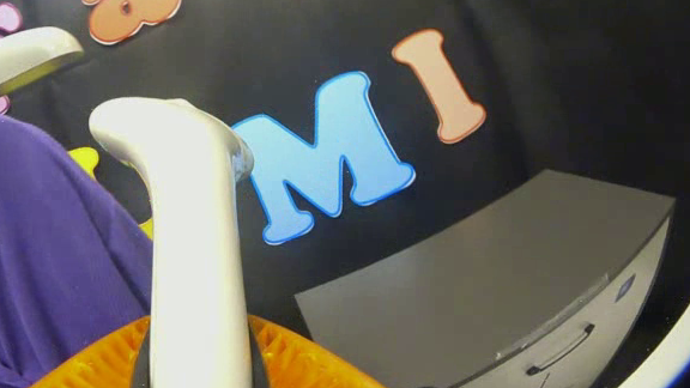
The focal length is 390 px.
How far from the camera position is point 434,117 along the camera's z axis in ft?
2.934

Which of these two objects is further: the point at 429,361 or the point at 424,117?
the point at 424,117

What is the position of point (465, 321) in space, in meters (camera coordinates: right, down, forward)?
(0.150, 0.165, 0.420)

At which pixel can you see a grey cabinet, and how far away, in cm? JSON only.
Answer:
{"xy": [497, 301], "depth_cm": 43.4}

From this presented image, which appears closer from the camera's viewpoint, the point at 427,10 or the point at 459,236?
the point at 459,236

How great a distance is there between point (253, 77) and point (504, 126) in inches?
25.48

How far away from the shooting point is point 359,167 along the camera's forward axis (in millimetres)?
849

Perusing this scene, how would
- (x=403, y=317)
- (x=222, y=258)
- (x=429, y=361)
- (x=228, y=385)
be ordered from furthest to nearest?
(x=403, y=317) > (x=429, y=361) > (x=222, y=258) > (x=228, y=385)

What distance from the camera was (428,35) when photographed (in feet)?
2.893

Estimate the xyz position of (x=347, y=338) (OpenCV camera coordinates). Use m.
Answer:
(0.017, 0.195, 0.446)

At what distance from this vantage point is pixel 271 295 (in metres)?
0.810

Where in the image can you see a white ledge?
(647, 373)

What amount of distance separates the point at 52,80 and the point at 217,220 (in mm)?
838

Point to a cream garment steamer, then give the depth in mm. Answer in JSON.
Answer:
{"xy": [192, 277], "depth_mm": 113}

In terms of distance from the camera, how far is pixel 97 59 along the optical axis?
68.5 cm

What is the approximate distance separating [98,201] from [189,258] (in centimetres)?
19.1

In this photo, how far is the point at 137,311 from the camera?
25.8 centimetres

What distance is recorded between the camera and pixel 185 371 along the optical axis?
0.305ft

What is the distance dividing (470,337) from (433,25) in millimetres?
806

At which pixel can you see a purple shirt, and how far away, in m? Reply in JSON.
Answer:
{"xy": [18, 253], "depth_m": 0.210}

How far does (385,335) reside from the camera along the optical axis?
0.434 meters
